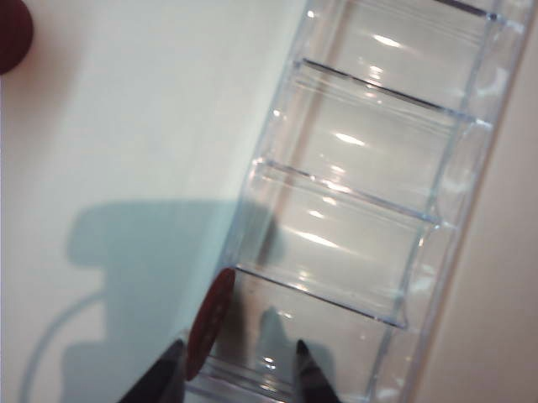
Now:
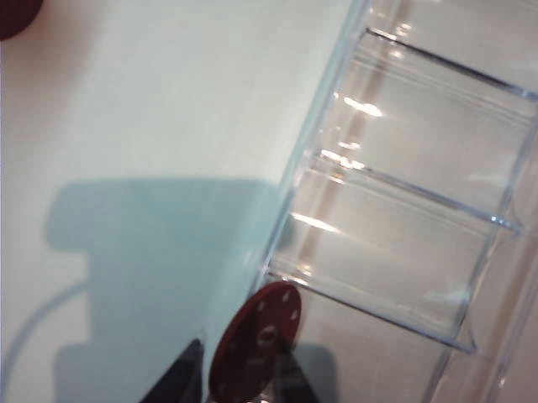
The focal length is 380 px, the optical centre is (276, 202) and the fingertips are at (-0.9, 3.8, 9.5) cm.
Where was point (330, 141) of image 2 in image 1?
[281, 154]
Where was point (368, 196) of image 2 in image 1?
[316, 199]
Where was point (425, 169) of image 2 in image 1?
[363, 174]
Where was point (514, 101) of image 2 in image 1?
[436, 114]
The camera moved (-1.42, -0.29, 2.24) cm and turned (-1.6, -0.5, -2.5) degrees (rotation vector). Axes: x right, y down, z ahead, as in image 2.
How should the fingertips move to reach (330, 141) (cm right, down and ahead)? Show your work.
In image 1: (281, 154)
Lens distortion: small
Corrected for the turn = (281, 154) rotated by (1.6, 0.5, 2.5) degrees = (287, 144)
Disparity in x = 287 − 330 = -43 px
Pixels from centre = 287 − 276 = 11 px
Depth = (focal length × move right − pixels from centre × move ahead) ÷ disparity = (380 × (-1.42) − 11 × 2.24) ÷ (-43) = (-539.6 − 24.64) ÷ (-43) = -564.24 ÷ (-43) = 13.1 cm
Right of the camera = (x − centre x) × depth ÷ focal length = (330 − 276) × 13.1 ÷ 380 = 1.9 cm
Down from the camera = (y − centre y) × depth ÷ focal length = (141 − 202) × 13.1 ÷ 380 = -2.1 cm
Offset = (right, down, depth) − fingertips = (1.9, -2.1, 13.1) − (-0.9, 3.8, 9.5) = (2.8, -5.9, 3.6) cm
Would closing now pinch that exact spot? no
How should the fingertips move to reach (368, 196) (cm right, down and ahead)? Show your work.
In image 1: (316, 199)
Lens distortion: small
Corrected for the turn = (316, 199) rotated by (1.6, 0.5, 2.5) degrees = (320, 190)
Disparity in x = 320 − 368 = -48 px
Pixels from centre = 320 − 276 = 44 px
Depth = (focal length × move right − pixels from centre × move ahead) ÷ disparity = (380 × (-1.42) − 44 × 2.24) ÷ (-48) = (-539.6 − 98.56) ÷ (-48) = -638.16 ÷ (-48) = 13.3 cm
Right of the camera = (x − centre x) × depth ÷ focal length = (368 − 276) × 13.3 ÷ 380 = 3.2 cm
Down from the camera = (y − centre y) × depth ÷ focal length = (196 − 202) × 13.3 ÷ 380 = -0.2 cm
Offset = (right, down, depth) − fingertips = (3.2, -0.2, 13.3) − (-0.9, 3.8, 9.5) = (4.1, -4.0, 3.8) cm
Would closing now pinch that exact spot? no
